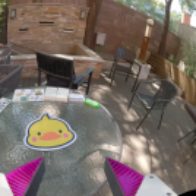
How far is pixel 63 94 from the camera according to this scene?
810 millimetres

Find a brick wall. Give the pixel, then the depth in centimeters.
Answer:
[50,15], 321.0 centimeters

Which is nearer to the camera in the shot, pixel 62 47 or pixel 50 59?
pixel 50 59

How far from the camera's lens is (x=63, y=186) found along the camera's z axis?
36.7cm

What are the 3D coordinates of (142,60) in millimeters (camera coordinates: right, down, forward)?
(1594, -1315, 4164)

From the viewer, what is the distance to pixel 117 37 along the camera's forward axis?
15.167 ft

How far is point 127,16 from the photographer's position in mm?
4206

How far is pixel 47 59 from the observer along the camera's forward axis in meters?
1.21

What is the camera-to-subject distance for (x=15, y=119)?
559mm

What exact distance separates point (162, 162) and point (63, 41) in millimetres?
4210

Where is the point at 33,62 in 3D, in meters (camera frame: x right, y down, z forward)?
(-1.232, -0.738, 2.207)

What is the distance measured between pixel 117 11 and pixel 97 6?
3.204ft

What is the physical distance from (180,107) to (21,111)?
387.7 cm

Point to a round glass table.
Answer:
(86, 154)

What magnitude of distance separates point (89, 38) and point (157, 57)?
9.832ft

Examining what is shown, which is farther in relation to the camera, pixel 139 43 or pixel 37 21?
pixel 139 43

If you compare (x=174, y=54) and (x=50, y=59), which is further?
(x=174, y=54)

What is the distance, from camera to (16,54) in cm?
292.4

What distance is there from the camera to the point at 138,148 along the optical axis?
5.127 ft
